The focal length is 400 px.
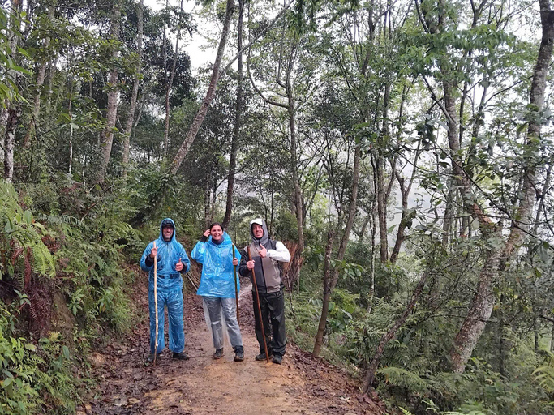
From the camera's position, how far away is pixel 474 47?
6.19 meters

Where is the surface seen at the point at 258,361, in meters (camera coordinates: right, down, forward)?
(-0.27, 2.24, 5.88)

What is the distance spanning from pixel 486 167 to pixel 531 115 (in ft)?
2.25

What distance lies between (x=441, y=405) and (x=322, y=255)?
317 cm

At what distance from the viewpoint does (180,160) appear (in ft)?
34.2

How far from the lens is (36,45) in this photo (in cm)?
722

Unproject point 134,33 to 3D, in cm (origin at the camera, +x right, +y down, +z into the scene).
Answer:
(-637, -776, 1784)

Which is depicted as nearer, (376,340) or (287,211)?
(376,340)

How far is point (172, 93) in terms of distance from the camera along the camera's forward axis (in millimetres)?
22203

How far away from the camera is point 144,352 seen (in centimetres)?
624

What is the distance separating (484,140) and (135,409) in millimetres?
5176

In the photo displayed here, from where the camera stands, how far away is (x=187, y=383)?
16.6 ft

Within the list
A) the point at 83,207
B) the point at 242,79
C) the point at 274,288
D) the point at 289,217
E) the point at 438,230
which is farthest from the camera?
the point at 289,217

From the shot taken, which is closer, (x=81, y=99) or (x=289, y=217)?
(x=81, y=99)

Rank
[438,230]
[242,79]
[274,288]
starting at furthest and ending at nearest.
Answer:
1. [242,79]
2. [274,288]
3. [438,230]

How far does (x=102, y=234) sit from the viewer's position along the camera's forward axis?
284 inches

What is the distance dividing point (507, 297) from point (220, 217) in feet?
58.2

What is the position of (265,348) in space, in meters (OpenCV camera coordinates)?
(-0.16, 2.01, 5.78)

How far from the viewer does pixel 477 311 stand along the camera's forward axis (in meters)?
7.20

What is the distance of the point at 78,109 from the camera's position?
7416 mm

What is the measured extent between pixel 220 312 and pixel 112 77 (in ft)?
30.6

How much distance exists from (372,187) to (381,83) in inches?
401

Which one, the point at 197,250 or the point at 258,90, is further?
the point at 258,90
